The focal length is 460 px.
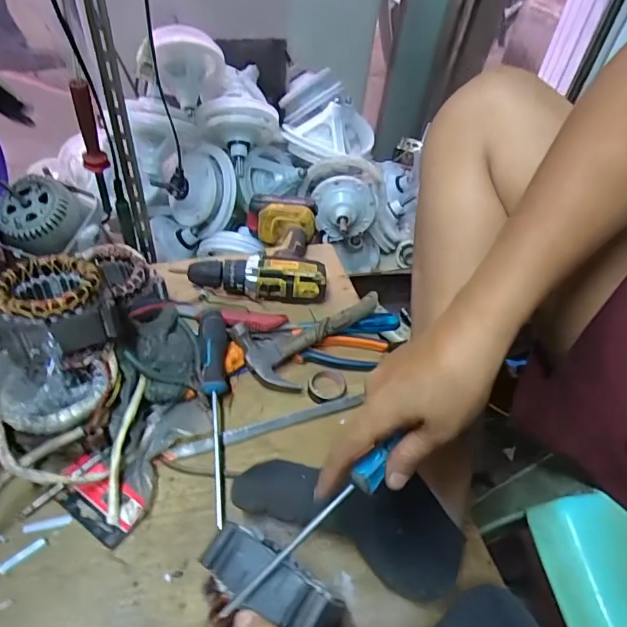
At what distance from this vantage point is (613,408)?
0.38m

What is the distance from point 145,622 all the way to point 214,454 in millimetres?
156

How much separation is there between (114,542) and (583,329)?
17.99 inches

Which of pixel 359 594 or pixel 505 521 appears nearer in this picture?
pixel 359 594

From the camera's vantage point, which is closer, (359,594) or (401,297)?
(359,594)

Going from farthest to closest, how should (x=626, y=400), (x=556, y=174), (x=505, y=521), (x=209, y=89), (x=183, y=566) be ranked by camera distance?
(x=209, y=89), (x=505, y=521), (x=183, y=566), (x=626, y=400), (x=556, y=174)

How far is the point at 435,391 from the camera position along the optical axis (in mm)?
278

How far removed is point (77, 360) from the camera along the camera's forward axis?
19.12 inches

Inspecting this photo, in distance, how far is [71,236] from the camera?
69.9 cm

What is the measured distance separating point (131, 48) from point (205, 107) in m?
0.14

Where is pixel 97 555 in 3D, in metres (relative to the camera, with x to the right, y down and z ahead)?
(-0.198, 0.221, 0.425)

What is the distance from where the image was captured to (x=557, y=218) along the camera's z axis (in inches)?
11.03

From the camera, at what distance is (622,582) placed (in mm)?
384

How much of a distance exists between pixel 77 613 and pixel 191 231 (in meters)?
0.59

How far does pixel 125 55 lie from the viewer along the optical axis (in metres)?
0.68

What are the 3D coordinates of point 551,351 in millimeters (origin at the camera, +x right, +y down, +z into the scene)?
(210, 33, 409)

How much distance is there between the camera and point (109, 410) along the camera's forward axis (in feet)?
1.56

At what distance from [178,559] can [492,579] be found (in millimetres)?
303

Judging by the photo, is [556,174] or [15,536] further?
[15,536]

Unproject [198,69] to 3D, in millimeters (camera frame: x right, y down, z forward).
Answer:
(-186, -396, 754)

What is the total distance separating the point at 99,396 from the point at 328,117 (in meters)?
0.65

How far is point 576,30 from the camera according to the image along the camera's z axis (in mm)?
1987

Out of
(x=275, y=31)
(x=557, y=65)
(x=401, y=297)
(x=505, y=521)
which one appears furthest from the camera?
(x=557, y=65)
